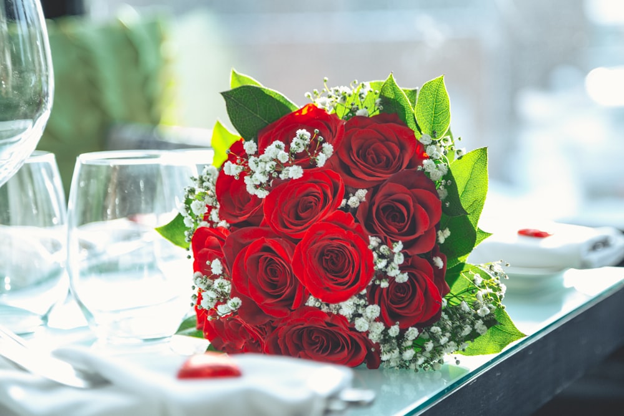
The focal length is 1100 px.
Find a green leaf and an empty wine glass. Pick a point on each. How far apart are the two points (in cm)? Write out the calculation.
Green leaf: pixel (470, 203), depth ≈ 73.4 cm
Empty wine glass: pixel (129, 244), depth ≈ 75.6 cm
Offset in the image plane ≈ 23.4 cm
Depth offset = 75.6 − 73.4 = 2.2 cm
Straight-line distance = √(offset in the image plane² + depth offset²) = √(23.4² + 2.2²) = 23.5 cm
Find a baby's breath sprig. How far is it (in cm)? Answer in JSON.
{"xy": [278, 161], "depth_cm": 71.5}
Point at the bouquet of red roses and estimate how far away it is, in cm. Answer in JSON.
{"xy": [342, 231], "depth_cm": 68.7}
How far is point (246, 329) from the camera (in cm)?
73.1
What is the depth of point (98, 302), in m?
0.754
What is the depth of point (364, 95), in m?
0.747
